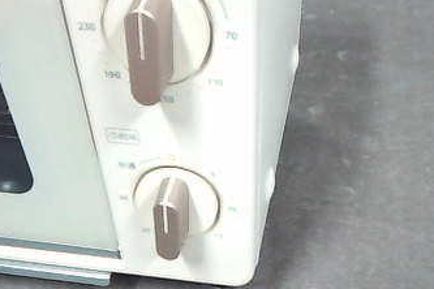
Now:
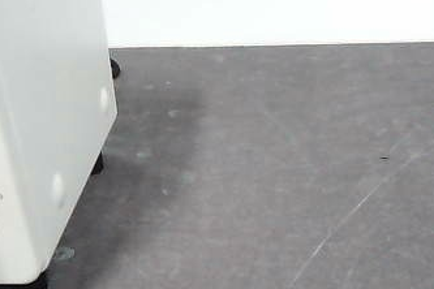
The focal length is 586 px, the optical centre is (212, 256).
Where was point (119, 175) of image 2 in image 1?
[294, 137]
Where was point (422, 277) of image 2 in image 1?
out of view
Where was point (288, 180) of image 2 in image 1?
out of view
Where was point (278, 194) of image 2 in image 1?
out of view
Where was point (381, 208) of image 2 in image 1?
out of view
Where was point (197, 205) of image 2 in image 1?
[385, 183]
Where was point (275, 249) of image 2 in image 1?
out of view
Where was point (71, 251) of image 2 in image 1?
hidden
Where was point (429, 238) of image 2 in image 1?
out of view
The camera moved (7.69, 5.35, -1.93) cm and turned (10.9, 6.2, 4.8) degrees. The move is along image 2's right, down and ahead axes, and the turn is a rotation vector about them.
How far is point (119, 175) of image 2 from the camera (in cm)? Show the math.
In image 1: (294, 137)
Lens distortion: small
Corrected for the turn = (294, 137) rotated by (-10.9, -6.2, -4.8) degrees = (224, 247)
Shift in x = 224 - 119 = 105 px
Pixels from centre = 224 - 212 = 12 px
Depth = (focal length * move right - pixels from centre * move ahead) / shift = (586 * 7.69 - 12 * (-1.93)) / 105 = (4506.34 - (-23.16)) / 105 = 4529.5 / 105 = 43.1 cm
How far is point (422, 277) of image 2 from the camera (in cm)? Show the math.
In image 1: out of view, so can't triangulate
Depth ~ 32.7 cm
